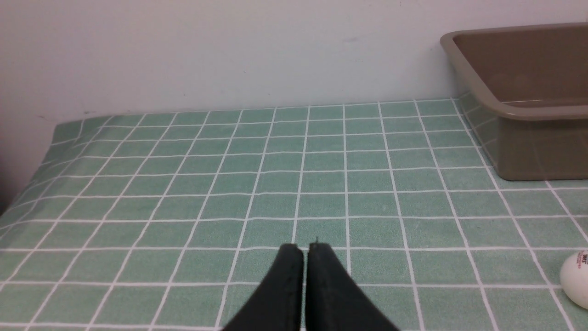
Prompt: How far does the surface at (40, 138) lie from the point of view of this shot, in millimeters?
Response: Approx. 644 millimeters

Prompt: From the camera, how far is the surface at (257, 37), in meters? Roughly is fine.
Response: Approx. 0.53 meters

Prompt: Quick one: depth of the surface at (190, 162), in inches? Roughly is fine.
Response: Approx. 19 inches

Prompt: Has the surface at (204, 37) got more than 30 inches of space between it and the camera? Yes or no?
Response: No

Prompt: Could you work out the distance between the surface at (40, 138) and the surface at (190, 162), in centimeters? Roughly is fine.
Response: Approx. 32 centimeters

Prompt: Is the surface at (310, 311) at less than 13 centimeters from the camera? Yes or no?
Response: Yes

